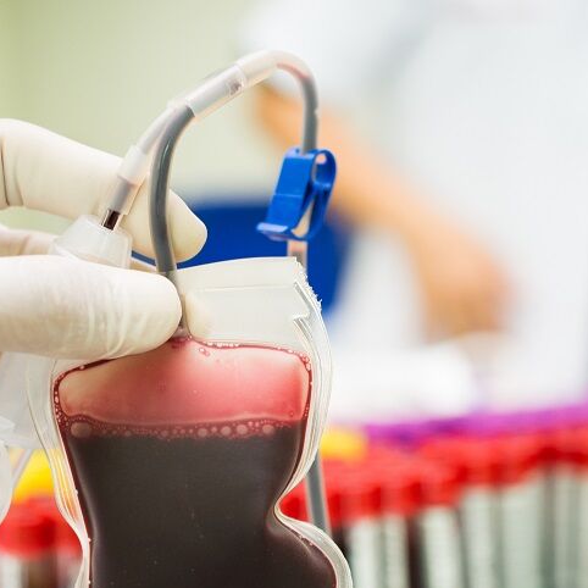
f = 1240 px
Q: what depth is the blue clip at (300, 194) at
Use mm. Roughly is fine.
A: 341
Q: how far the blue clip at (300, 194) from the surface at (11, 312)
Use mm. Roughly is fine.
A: 85
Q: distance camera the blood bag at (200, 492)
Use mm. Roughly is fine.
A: 331
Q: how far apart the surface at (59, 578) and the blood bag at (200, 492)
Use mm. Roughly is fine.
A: 142
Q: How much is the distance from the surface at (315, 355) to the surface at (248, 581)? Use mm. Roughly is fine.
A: 64
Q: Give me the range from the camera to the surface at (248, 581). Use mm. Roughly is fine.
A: 337
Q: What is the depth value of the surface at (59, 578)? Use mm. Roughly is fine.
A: 454
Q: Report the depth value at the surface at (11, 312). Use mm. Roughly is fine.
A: 336
